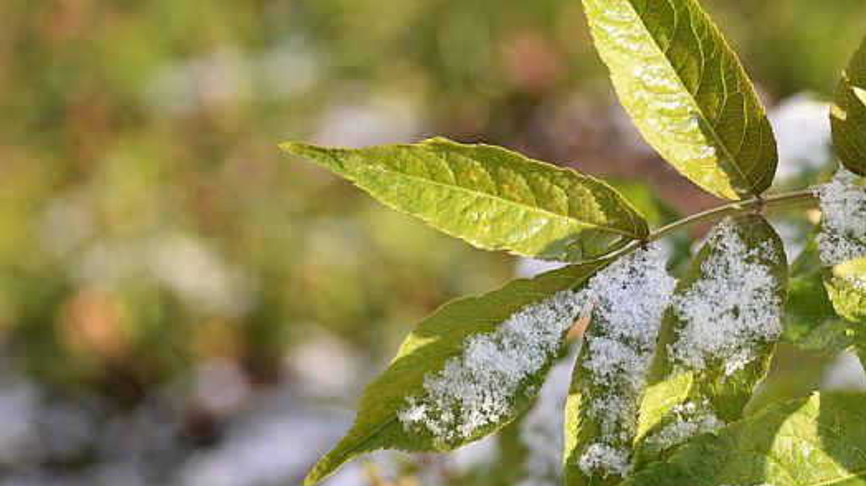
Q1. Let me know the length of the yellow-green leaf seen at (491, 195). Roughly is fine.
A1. 63 mm.

